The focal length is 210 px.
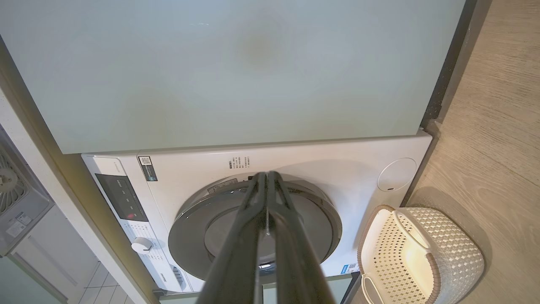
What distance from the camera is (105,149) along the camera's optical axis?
0.395 m

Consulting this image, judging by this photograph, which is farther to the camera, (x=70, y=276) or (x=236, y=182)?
(x=70, y=276)

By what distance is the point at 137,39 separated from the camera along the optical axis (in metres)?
0.314

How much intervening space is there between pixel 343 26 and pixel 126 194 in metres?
0.562

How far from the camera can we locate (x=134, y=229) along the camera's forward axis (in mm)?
534

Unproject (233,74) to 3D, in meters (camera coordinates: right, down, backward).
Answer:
(-0.059, -0.133, -0.359)

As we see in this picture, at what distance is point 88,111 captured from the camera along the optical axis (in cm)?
35.6

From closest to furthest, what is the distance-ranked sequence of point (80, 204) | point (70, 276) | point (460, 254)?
point (460, 254)
point (80, 204)
point (70, 276)

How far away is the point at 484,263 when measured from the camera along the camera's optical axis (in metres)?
0.390

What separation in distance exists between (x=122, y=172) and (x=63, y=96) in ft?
0.565

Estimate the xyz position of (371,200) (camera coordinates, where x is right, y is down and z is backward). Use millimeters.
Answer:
(293, 140, -572)

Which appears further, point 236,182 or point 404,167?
point 404,167

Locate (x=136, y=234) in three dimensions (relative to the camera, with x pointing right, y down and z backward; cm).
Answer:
(-35.0, 22.7, -54.6)

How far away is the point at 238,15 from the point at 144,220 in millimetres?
506

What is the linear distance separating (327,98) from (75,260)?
1679 mm

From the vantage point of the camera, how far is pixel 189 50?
0.332 meters

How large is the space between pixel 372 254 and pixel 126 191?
704 millimetres

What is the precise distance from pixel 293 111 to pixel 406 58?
23.3cm

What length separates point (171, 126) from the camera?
39.1cm

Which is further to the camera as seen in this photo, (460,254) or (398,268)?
(398,268)

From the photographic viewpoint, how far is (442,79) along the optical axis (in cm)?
41.9

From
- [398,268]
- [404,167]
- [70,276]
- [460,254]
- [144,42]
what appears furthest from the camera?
[70,276]

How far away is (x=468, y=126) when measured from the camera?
0.424 m
